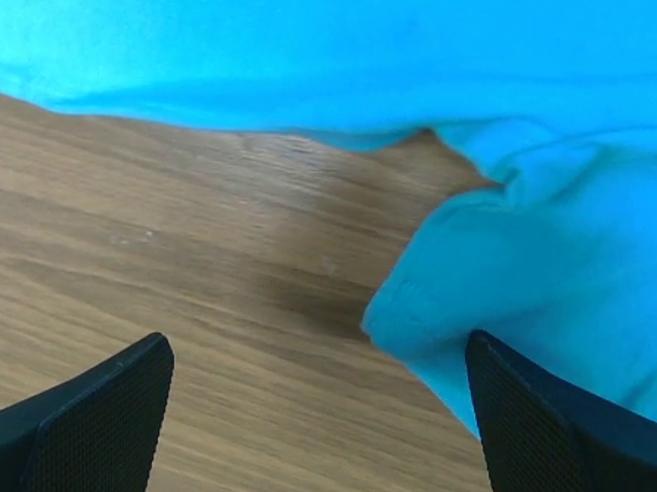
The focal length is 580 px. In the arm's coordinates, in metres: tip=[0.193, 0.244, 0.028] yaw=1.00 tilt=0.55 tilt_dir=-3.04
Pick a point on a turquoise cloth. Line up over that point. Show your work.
Turquoise cloth: pixel (558, 297)
Going straight down, the gripper lands at: (337, 317)
Gap right in the image: about 0.056 m
Gap up in the image: about 0.017 m
Image right, in the arm's axes = (cos(yaw), sin(yaw)) = (cos(1.00), sin(1.00)) = (0.540, 0.841)
Image up, in the arm's axes = (-sin(yaw), cos(yaw)) = (-0.841, 0.540)
Move = gap right * image right + gap up * image up = 0.056 * (0.540, 0.841) + 0.017 * (-0.841, 0.540) = (0.016, 0.056) m
New position = tip + move = (0.193, 0.244) + (0.016, 0.056) = (0.209, 0.300) m
Distance to move = sqrt(0.016^2 + 0.056^2) = 0.058 m
Lined up already (within 0.02 m)? 0.058 >= 0.02, so no
